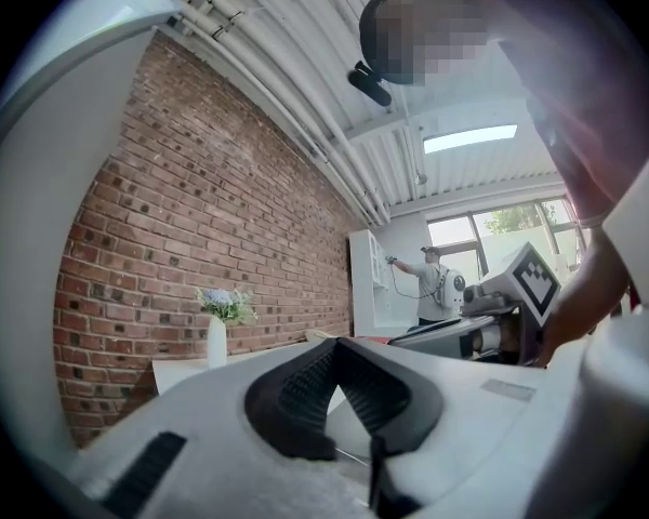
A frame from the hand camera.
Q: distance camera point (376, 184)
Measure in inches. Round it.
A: 101 inches
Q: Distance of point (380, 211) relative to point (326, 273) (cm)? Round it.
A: 169 centimeters
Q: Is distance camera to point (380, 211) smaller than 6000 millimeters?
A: yes
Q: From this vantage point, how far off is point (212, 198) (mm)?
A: 743 millimeters
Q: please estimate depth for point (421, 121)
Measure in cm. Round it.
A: 127 centimeters
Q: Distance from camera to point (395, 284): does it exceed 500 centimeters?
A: no
